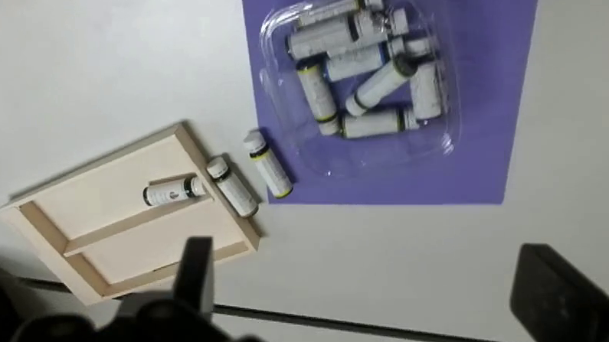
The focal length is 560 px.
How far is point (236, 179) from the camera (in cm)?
63.9
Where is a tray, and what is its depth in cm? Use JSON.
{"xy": [159, 249], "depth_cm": 73.7}
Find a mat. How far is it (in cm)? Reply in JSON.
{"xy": [473, 175], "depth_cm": 60.2}
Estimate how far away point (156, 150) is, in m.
0.645
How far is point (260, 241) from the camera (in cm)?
70.7
